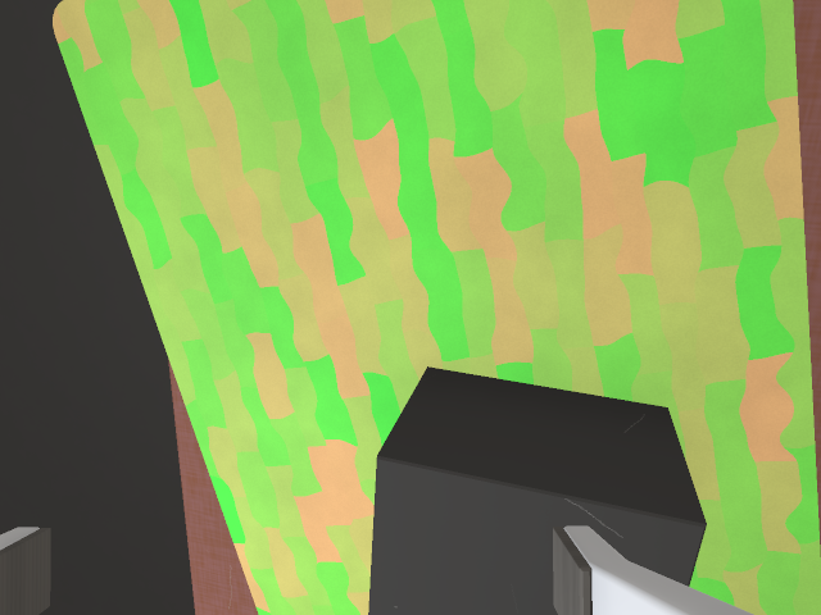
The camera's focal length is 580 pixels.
Operator: how far in front of the tool tip is the box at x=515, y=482, along the approach
a. 7 cm
b. 3 cm
Robot: a. 7 cm
Operator: to reach point x=429, y=101 the gripper should move how much each direction in its frame
a. 3 cm left; 14 cm up; 11 cm forward
b. 3 cm right; 14 cm down; 11 cm forward
c. 3 cm left; 14 cm down; 11 cm forward
d. 3 cm right; 14 cm up; 11 cm forward
Robot: d. 3 cm right; 14 cm up; 11 cm forward
Operator: What two moves in the plane perpendicular to the gripper's axis would put the TCP in line with point x=544, y=169?
a. 7 cm left; 11 cm down
b. 7 cm right; 11 cm down
c. 7 cm left; 11 cm up
d. 7 cm right; 11 cm up
Robot: d. 7 cm right; 11 cm up
Operator: Robot, how far are your fingertips from point x=666, y=418?
a. 118 cm
b. 33 cm
c. 18 cm
d. 62 cm
Robot: c. 18 cm
Operator: How far left or right should I steer the arm to line up with the box?
a. 6 cm left
b. 6 cm right
Robot: b. 6 cm right
Operator: What advance is still needed to bring the fingertips level with point x=544, y=169?
a. 2 cm
b. 7 cm
c. 11 cm
d. 4 cm
Robot: c. 11 cm
